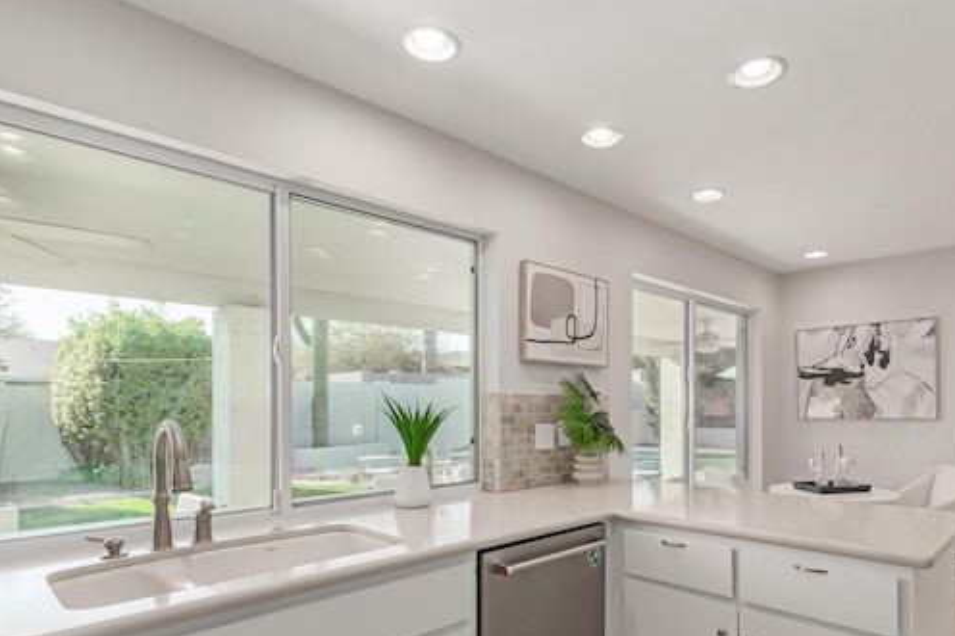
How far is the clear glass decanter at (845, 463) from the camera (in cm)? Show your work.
Endpoints: (842, 444), (841, 487)
Real size ≈ 27.3 cm
Size in the image = sqrt((842 - 841)^2 + (487 - 444)^2) = 43 px
Focal length ≈ 570 px
Distance from the camera = focal length * real size / size in the image = 570 * 27.3 / 43 = 361.9 cm
